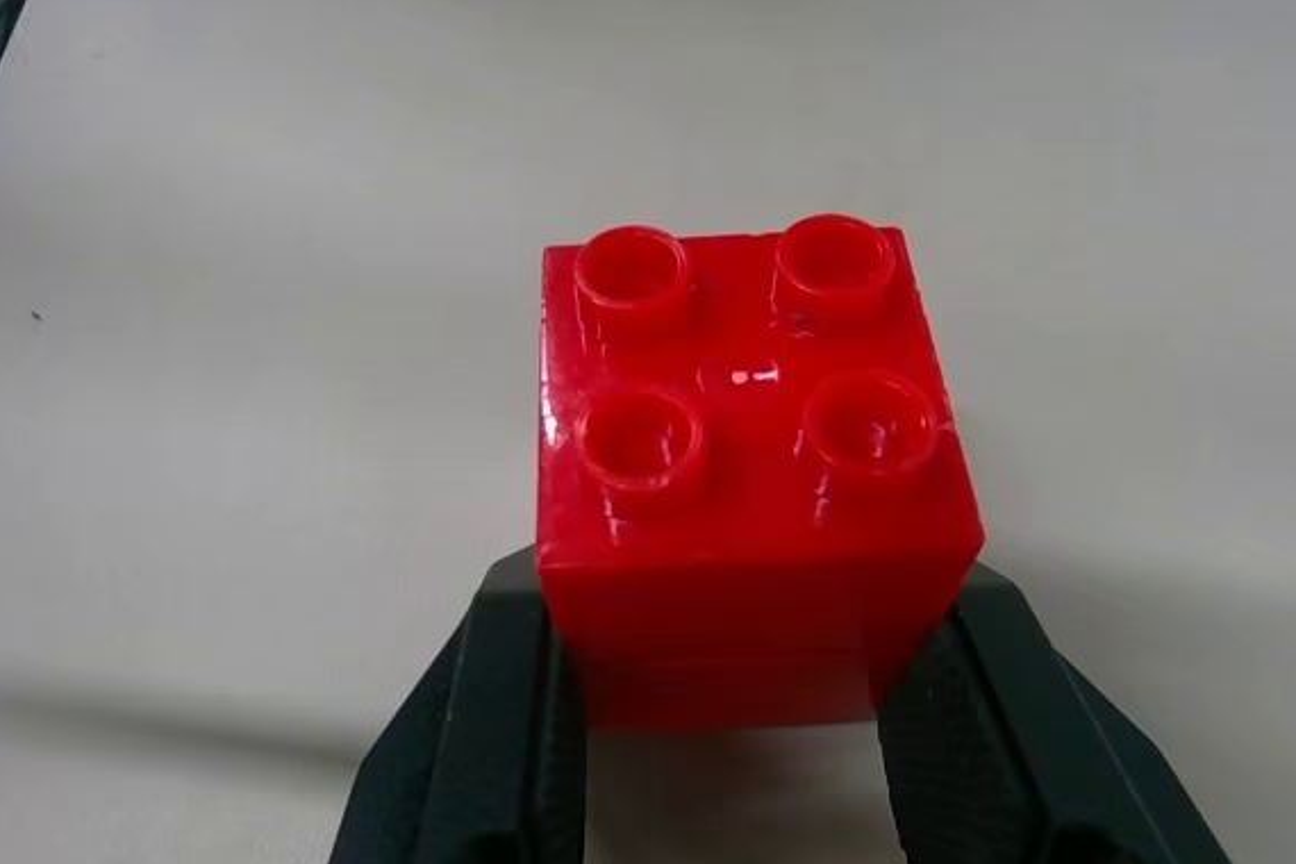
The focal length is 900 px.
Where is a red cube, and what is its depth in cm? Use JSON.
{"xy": [758, 512], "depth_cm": 6.7}
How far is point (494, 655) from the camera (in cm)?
7.0
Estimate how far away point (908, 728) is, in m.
0.08
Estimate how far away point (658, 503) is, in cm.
6.6
